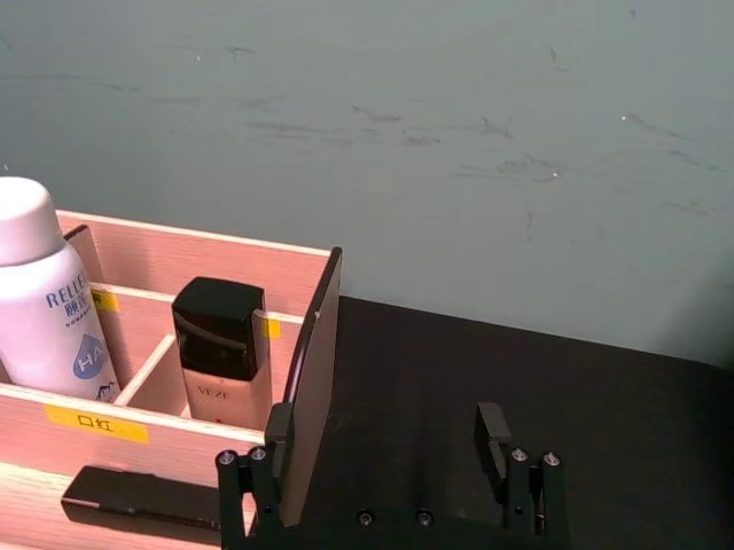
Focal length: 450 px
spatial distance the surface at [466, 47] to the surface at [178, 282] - 0.271 meters
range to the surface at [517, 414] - 0.352 meters
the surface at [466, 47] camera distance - 0.340 meters
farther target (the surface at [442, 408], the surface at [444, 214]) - the surface at [444, 214]
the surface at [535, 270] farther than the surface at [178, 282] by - 0.129 meters
